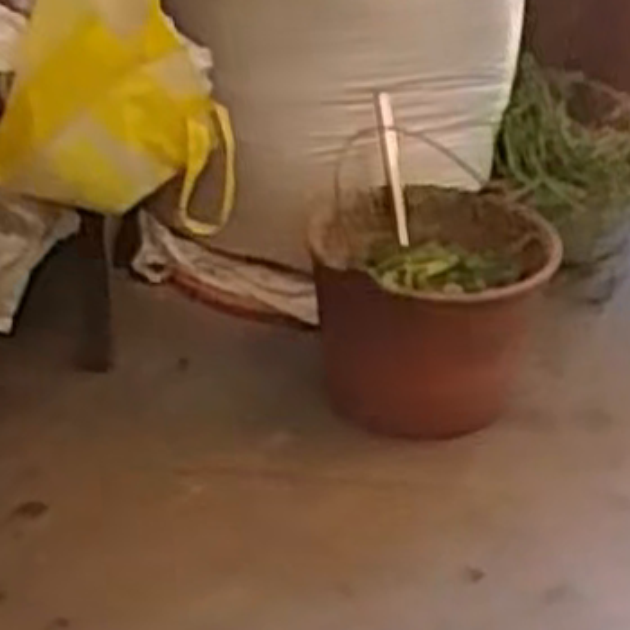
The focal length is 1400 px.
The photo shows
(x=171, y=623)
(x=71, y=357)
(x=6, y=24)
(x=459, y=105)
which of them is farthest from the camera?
(x=459, y=105)

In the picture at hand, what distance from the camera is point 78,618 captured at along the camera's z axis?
1.498 meters

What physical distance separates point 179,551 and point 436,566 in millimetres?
295

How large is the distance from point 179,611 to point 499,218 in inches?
29.72

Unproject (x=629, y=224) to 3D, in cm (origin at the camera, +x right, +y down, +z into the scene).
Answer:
(55.5, -15.9, 249.4)

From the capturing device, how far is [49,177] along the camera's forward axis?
174.1cm

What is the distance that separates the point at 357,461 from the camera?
1.763 m

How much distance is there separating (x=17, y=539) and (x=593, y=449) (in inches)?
28.99

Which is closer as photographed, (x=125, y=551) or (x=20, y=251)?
(x=125, y=551)

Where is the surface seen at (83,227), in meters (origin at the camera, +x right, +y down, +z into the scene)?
(-0.294, -0.110, 1.796)

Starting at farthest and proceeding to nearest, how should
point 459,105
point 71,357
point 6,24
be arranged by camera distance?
1. point 459,105
2. point 71,357
3. point 6,24

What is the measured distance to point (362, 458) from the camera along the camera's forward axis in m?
1.766

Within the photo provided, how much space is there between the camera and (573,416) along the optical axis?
1837mm

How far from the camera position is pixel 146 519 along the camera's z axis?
1.626m

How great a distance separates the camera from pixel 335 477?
1.743m

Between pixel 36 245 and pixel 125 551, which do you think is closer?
pixel 125 551

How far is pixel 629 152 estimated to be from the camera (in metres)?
2.283

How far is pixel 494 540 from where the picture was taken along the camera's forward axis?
163.3 cm

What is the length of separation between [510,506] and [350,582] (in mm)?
261

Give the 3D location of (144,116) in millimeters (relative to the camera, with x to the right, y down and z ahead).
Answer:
(-202, -234, 1691)

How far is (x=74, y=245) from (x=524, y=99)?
780mm

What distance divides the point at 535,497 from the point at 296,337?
1.612 feet

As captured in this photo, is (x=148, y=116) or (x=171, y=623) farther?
(x=148, y=116)
